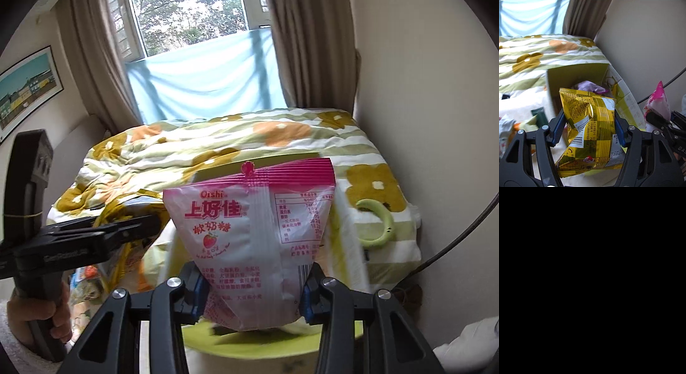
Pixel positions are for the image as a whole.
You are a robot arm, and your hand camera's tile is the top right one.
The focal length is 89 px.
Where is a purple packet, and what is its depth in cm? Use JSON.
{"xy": [589, 86], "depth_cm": 28.8}
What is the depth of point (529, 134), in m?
0.066
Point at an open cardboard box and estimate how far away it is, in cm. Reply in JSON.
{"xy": [575, 73], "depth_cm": 30.2}
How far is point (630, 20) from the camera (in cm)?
68.7
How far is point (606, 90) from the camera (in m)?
0.317
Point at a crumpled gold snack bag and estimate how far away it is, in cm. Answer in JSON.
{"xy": [593, 125], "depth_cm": 8.3}
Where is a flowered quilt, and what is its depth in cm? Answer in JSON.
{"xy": [524, 54], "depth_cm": 57.9}
